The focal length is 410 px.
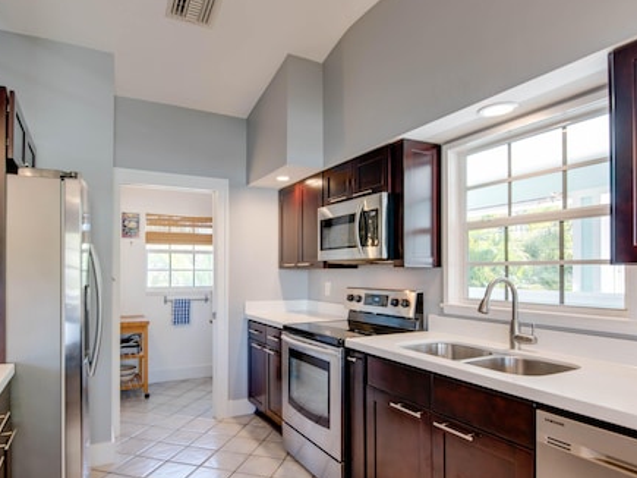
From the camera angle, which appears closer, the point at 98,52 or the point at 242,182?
the point at 98,52

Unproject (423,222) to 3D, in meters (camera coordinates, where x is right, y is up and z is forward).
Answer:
(0.65, 0.10, 2.61)

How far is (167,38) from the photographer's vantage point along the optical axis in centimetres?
290

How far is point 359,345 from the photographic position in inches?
88.4

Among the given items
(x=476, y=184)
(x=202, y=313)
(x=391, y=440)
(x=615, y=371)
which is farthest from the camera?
(x=202, y=313)

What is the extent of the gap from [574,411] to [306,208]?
8.42 feet

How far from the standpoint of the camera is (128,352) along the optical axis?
4.12m

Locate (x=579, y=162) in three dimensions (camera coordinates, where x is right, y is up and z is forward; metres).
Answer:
(1.22, 0.35, 2.04)

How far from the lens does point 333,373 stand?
7.86ft

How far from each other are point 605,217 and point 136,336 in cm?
420

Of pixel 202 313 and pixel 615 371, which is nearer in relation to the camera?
pixel 615 371

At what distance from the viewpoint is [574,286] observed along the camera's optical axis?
6.73 ft

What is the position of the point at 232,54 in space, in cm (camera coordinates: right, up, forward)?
(-66, 137, 314)

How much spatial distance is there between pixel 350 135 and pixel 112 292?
2107 mm

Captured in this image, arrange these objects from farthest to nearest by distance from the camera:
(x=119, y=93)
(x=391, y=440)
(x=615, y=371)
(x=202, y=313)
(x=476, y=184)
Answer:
(x=202, y=313)
(x=119, y=93)
(x=476, y=184)
(x=391, y=440)
(x=615, y=371)

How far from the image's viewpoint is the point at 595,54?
5.34ft

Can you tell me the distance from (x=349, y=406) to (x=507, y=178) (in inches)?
61.9

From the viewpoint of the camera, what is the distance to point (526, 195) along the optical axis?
229 cm

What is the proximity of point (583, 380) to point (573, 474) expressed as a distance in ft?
1.14

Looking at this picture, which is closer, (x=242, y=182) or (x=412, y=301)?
(x=412, y=301)

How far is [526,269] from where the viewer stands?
7.43 ft

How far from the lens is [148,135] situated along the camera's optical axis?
3431mm

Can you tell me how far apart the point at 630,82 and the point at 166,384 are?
478 centimetres
